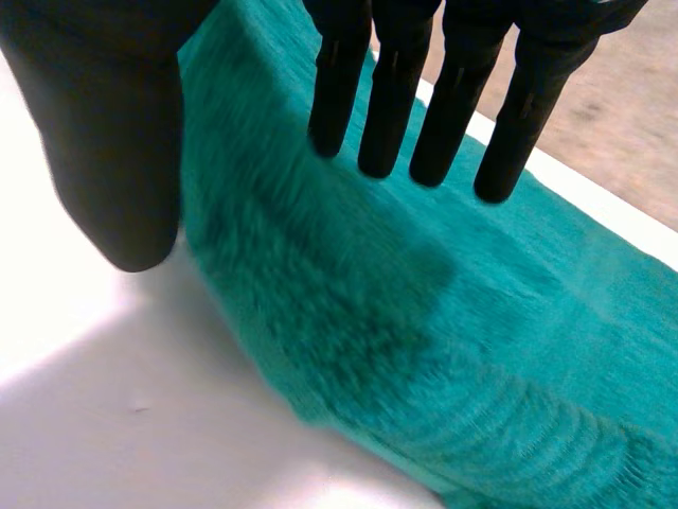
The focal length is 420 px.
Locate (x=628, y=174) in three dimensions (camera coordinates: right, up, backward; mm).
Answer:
(388, 101, -546)

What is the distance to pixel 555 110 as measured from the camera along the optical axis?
0.567 metres

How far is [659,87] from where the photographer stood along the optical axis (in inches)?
19.83

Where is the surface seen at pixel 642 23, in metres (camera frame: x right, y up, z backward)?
(0.366, 0.271, -0.493)

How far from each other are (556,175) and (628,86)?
0.141 m

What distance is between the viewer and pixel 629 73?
1.686 feet

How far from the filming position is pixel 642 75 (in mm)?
508

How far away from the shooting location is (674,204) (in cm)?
53.2

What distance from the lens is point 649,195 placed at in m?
0.542

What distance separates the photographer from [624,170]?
0.548 metres

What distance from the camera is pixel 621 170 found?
550 mm

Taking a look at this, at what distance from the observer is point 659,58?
1.627ft

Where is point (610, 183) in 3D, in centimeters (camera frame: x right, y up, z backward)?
(37.3, 9.1, -56.0)
